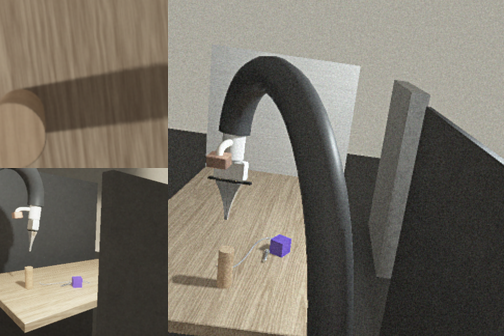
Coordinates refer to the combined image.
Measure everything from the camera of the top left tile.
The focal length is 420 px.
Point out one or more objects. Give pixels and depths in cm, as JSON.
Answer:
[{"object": "cylinder", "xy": [14, 130], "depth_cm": 19.3}]

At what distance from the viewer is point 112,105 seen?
0.287 m

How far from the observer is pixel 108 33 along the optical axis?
284 mm

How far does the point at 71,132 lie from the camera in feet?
0.936

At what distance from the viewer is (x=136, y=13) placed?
0.285 metres

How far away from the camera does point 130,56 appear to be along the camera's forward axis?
0.940 ft
